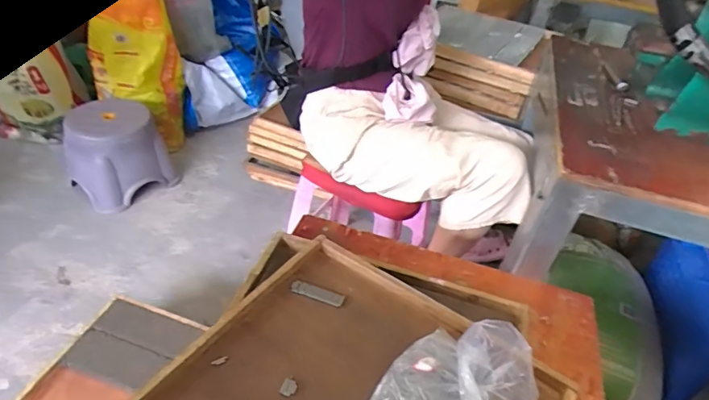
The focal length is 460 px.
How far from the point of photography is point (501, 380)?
49.6 cm

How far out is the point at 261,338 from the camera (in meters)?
0.59

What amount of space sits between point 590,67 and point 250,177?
1146 mm

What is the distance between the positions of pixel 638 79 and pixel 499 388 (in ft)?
2.42

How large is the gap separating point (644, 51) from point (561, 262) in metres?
0.52

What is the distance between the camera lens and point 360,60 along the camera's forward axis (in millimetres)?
959

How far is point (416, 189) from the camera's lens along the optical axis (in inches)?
37.29

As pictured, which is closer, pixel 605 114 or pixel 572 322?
pixel 572 322

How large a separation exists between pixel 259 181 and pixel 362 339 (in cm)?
115.5

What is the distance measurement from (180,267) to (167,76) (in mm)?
695

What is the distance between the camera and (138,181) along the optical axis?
1.54m

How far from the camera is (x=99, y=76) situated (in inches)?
63.88

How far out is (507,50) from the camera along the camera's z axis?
1.33 meters

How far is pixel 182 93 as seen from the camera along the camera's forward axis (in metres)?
1.70

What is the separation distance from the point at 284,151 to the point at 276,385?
1.13m

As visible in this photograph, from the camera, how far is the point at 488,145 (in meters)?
0.88

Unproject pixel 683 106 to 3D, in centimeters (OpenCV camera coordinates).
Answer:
(50.5, -14.3, 71.4)

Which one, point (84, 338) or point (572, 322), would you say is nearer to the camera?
point (572, 322)

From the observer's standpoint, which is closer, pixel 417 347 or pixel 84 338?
pixel 417 347

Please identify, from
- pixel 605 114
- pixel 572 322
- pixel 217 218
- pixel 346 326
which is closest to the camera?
pixel 346 326

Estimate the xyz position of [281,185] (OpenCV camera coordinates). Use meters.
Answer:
(-0.260, -0.053, 1.661)

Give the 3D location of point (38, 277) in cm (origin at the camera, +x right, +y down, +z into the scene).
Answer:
(-88.8, 21.6, 130.6)

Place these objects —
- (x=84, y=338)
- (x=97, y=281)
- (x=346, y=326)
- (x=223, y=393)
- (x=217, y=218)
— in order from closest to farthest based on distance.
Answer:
(x=223, y=393)
(x=346, y=326)
(x=84, y=338)
(x=97, y=281)
(x=217, y=218)
